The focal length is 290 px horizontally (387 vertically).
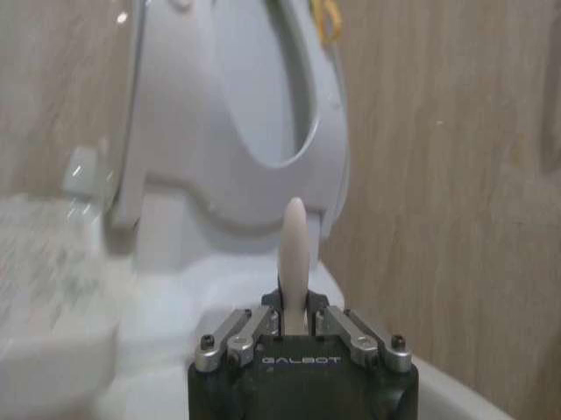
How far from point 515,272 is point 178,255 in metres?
0.659

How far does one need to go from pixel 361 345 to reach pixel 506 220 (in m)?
0.650

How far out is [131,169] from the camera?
0.303 metres

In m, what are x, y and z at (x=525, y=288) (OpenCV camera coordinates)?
(0.494, 0.116, 0.573)

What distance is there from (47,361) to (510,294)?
0.748 m

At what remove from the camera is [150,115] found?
0.995 feet

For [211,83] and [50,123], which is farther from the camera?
[50,123]

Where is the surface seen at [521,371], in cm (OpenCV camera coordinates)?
(48.4, 24.3, 57.1)

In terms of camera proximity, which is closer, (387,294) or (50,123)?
(50,123)

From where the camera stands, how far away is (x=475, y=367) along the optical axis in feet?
2.044

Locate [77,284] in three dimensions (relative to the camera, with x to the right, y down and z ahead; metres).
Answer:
(-0.134, 0.035, 0.184)

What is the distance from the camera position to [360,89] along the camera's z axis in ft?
2.885

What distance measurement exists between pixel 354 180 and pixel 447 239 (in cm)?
29.1

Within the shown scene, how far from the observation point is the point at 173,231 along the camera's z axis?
13.72 inches

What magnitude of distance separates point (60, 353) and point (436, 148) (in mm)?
775

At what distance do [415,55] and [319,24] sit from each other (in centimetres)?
37.9

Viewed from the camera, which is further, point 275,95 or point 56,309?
point 275,95

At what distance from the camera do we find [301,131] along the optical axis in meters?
0.519

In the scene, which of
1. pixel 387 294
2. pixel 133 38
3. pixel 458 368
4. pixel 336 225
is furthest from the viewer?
pixel 336 225

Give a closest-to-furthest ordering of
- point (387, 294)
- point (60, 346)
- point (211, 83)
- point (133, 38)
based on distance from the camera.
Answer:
point (60, 346), point (133, 38), point (211, 83), point (387, 294)

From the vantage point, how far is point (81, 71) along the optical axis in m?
0.554

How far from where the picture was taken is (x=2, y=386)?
0.402ft

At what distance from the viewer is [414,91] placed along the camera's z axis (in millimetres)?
760
